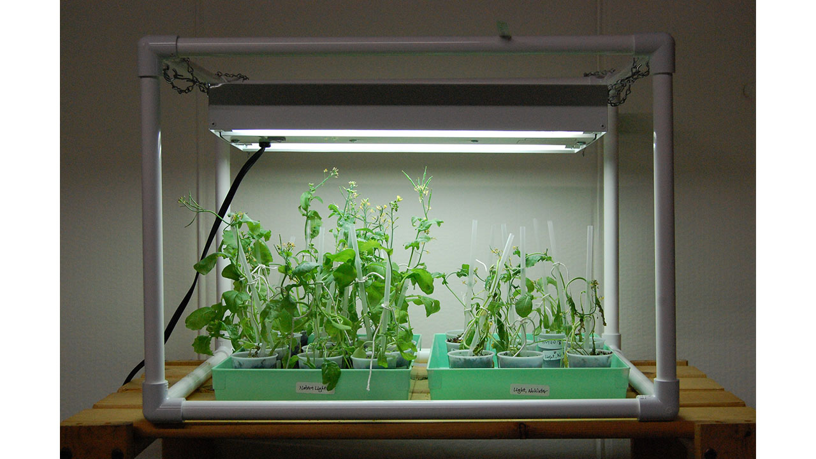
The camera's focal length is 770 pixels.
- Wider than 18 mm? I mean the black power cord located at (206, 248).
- no
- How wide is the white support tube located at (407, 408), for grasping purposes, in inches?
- 0.9 in
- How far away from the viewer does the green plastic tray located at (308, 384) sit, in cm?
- 107.5 cm
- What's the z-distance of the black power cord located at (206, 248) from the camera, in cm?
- 130.4 cm
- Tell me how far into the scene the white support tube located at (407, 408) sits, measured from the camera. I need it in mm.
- 1036 mm
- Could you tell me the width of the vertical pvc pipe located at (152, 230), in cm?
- 2.4 cm
